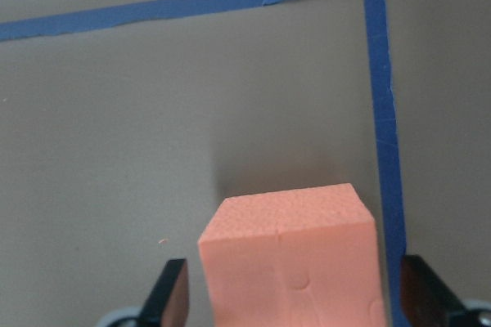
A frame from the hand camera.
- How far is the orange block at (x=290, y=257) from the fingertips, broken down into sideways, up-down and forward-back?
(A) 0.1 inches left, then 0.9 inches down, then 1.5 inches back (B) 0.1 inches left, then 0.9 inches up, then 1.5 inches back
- B
